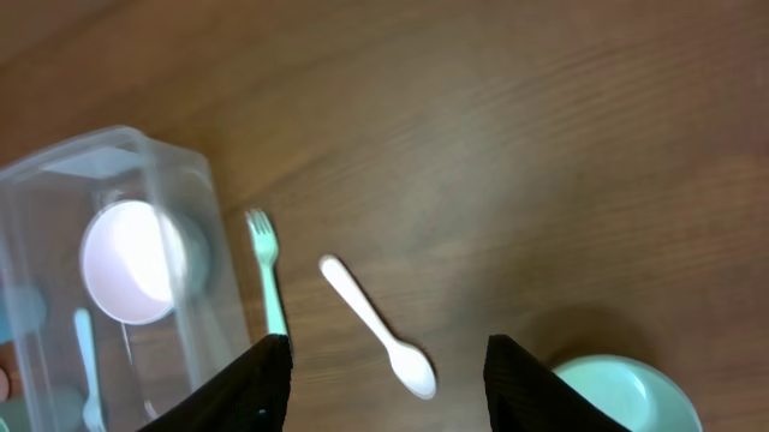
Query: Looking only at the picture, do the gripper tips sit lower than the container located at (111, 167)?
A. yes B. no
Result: A
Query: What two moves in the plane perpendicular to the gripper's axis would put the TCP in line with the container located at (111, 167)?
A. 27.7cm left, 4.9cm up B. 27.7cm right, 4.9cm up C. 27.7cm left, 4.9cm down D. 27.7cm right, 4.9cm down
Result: C
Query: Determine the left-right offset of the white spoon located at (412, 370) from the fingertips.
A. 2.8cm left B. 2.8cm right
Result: B
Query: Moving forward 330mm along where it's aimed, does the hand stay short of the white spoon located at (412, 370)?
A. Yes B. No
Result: B
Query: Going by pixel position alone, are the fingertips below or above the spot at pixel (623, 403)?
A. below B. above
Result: B
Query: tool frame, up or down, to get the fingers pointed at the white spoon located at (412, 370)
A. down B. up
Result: A
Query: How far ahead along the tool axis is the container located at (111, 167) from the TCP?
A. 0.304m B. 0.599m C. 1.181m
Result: A
